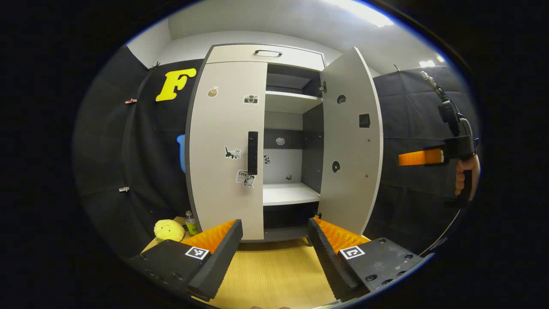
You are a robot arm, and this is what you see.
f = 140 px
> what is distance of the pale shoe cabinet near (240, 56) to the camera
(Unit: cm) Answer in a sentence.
In this image, the depth of the pale shoe cabinet near (240, 56) is roughly 39.1cm.
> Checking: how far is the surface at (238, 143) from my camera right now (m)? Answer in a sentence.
The camera is separated from the surface at (238, 143) by 0.421m.
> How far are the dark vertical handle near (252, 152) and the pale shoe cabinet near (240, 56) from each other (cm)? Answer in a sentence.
Measured in 3D, the distance from the dark vertical handle near (252, 152) to the pale shoe cabinet near (240, 56) is 44.1cm.
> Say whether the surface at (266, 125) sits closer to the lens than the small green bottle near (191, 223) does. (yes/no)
No.
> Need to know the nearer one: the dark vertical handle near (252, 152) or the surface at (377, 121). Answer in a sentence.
Measured from the camera, the closer of the dark vertical handle near (252, 152) and the surface at (377, 121) is the surface at (377, 121).
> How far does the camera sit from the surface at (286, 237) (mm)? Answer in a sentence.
The camera sees the surface at (286, 237) at a depth of 488mm.
